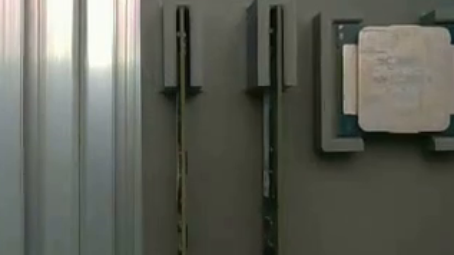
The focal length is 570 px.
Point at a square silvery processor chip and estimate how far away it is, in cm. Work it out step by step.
Position in the image: (408, 83)
Opposite edges: (406, 133), (409, 27)
Span in pixels = √((409 - 406)² + (133 - 27)²) = 106 px
Physical span ≈ 4.3 cm
Distance from the camera = focal length · physical span / span in pixels = 570 · 4.3 / 106 = 23.1 cm
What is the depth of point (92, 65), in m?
0.246
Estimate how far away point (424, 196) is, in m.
0.241
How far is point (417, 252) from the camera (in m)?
0.242
